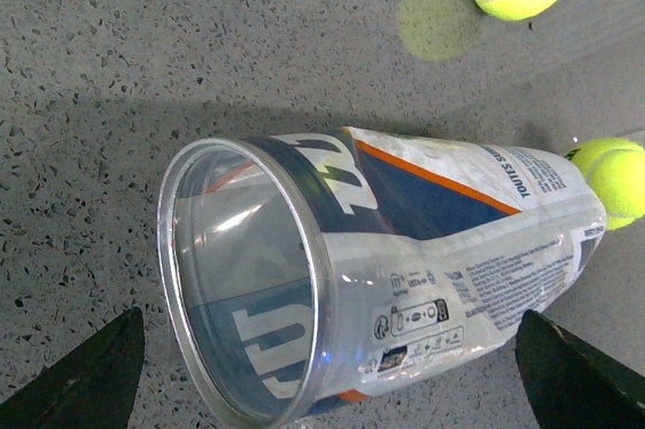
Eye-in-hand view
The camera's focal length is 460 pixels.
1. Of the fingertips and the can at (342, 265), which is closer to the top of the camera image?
The can at (342, 265).
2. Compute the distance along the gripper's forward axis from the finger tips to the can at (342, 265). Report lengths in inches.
0.4in.
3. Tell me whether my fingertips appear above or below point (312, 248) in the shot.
Below.
